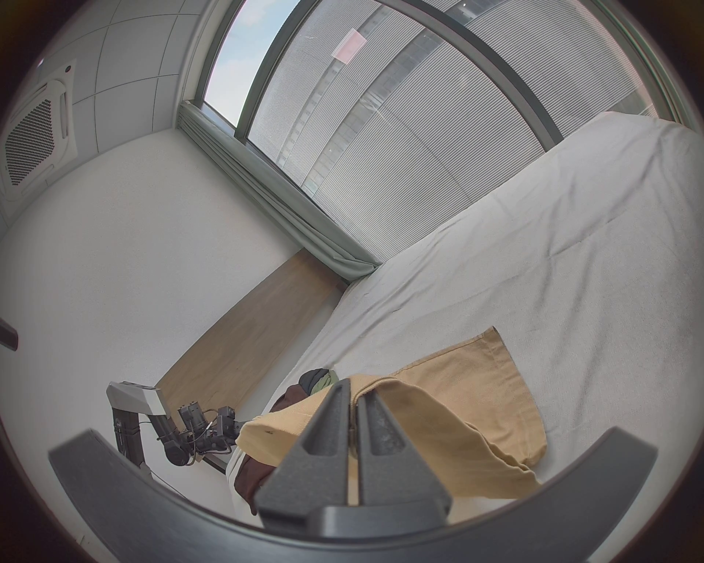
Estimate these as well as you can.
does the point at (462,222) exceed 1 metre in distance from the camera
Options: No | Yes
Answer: No
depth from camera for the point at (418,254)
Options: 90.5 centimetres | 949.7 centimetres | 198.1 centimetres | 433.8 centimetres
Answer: 90.5 centimetres
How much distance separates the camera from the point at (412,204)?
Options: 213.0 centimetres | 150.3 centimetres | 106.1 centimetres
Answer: 106.1 centimetres
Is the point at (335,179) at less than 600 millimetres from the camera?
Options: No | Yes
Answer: No
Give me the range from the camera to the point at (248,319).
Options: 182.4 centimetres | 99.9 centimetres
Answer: 99.9 centimetres
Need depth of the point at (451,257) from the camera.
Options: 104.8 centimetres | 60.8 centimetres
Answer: 60.8 centimetres
